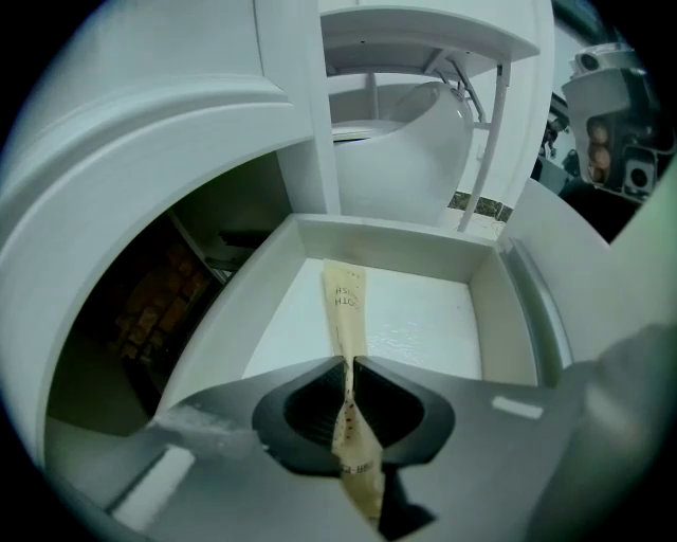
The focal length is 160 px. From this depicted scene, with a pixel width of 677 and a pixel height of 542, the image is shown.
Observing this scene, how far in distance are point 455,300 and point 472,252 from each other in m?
0.055

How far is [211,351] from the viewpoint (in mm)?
87

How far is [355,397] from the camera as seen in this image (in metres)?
0.099

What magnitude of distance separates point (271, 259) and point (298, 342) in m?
0.080

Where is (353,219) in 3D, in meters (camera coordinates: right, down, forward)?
(0.013, -0.055, 0.160)

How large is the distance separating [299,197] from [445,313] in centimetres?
20.4

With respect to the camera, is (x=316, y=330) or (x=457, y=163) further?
(x=457, y=163)

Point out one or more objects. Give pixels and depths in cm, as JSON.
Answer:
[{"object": "packet", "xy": [348, 312], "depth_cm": 14.8}]

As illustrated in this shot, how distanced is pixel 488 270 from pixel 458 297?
0.044 m

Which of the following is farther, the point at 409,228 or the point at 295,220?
the point at 295,220

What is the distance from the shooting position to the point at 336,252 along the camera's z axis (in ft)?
0.609

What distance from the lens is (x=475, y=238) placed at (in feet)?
0.432

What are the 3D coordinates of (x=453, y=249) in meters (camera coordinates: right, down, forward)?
(0.112, -0.024, 0.140)

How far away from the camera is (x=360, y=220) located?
158mm

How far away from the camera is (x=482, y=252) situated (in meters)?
0.131

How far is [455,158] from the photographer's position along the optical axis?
1.194ft

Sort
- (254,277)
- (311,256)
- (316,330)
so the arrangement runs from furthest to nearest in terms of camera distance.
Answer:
(311,256) > (316,330) > (254,277)

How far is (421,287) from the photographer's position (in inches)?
6.60
